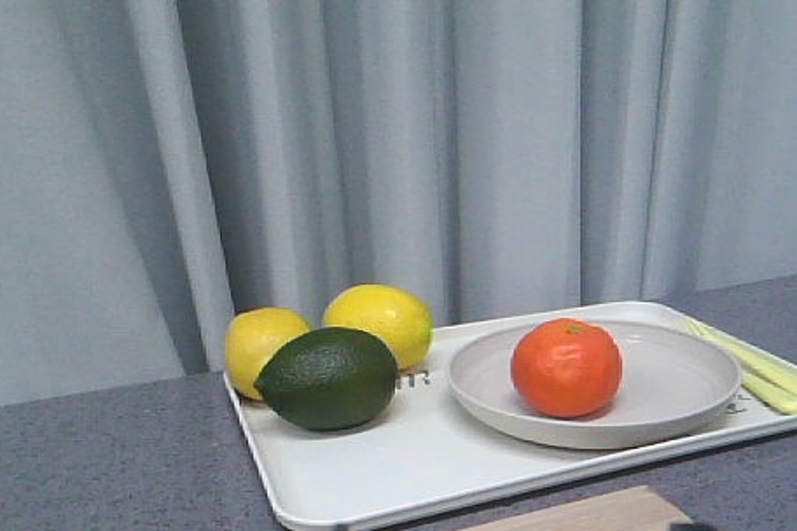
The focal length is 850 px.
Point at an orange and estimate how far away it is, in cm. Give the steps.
Pixel: (565, 367)
Edge pixels: (511, 368), (621, 368)
Size in pixels = 621 - 511 = 110 px
True size ≈ 7.0 cm
Depth = focal length * true size / size in pixels = 850 * 7.0 / 110 = 54.1 cm
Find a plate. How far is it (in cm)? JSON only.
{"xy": [682, 379], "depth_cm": 62.1}
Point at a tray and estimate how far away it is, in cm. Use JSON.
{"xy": [425, 462], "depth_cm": 51.0}
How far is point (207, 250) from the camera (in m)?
0.64
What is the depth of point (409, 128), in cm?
67.4
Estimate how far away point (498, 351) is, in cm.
65.3
